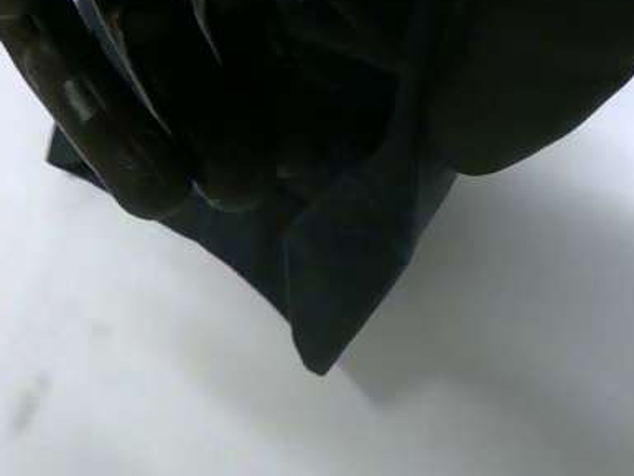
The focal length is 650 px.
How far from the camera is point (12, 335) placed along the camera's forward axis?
288 millimetres

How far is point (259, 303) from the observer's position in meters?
0.23

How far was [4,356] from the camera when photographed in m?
0.29

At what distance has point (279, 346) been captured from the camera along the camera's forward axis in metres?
0.22

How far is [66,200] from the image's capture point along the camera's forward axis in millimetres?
295

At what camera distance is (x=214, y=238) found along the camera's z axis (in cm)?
24.2

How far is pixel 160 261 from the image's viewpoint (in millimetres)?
256

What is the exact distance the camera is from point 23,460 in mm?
264
